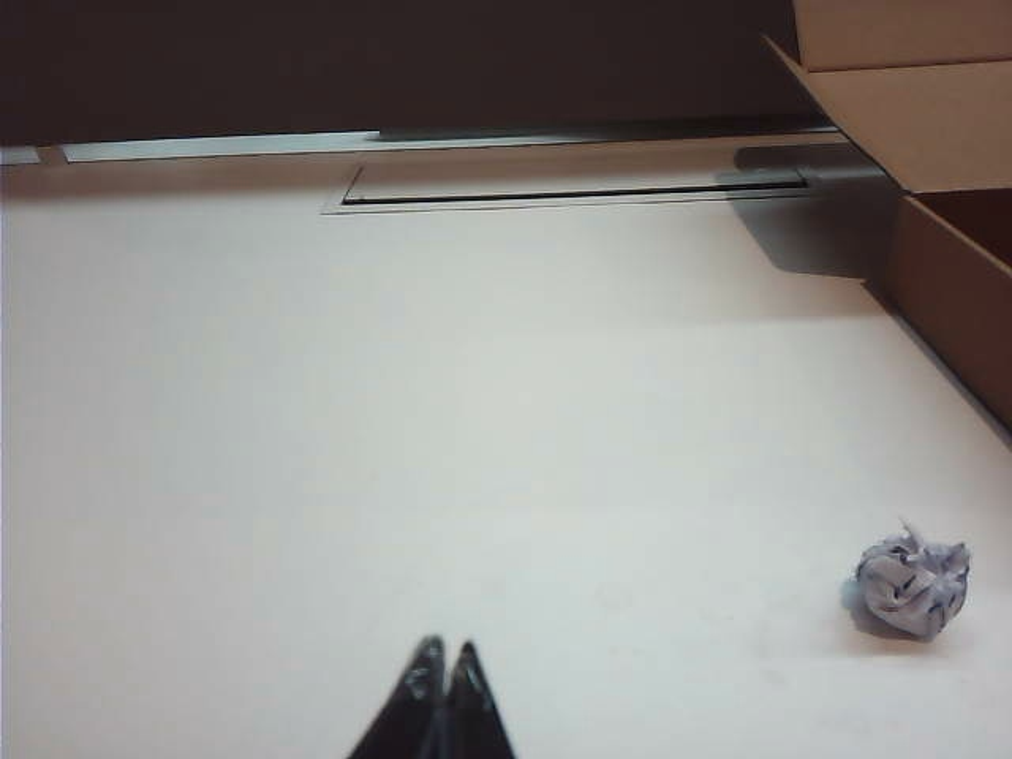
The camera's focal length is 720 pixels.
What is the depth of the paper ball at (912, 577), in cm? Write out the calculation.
Real span ≈ 3.2 cm
Opposite edges: (892, 631), (926, 540)
Span in the image = √((926 − 892)² + (631 − 540)²) = 97 px
Distance from the camera = focal length × real span ÷ span in the image = 720 × 3.2 ÷ 97 = 23.8 cm
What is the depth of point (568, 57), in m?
0.632
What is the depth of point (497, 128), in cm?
67.0
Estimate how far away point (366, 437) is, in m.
0.341
